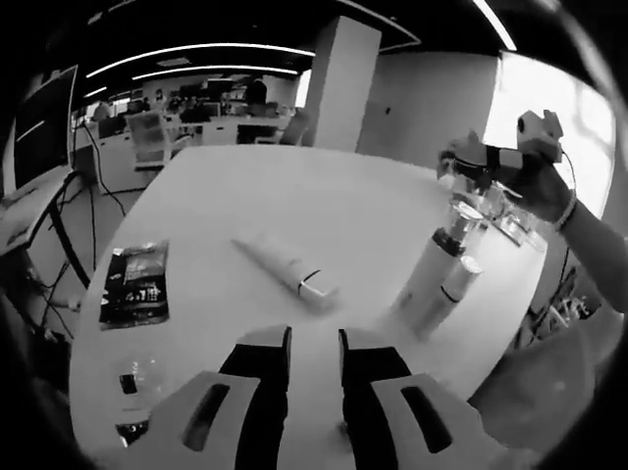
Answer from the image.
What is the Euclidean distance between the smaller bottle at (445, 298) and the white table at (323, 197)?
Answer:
404 millimetres.
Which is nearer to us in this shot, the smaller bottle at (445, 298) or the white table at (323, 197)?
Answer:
The smaller bottle.
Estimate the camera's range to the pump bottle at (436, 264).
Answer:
198 millimetres.
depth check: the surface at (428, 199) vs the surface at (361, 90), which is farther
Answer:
The surface at (361, 90).
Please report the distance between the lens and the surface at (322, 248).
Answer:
351 millimetres.
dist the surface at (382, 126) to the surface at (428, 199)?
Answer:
3050 millimetres.
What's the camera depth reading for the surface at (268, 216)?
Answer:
406 millimetres.
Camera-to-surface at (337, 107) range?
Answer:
2526 millimetres.
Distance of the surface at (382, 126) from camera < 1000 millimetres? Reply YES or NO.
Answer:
NO.
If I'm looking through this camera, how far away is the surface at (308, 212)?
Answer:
451 millimetres.
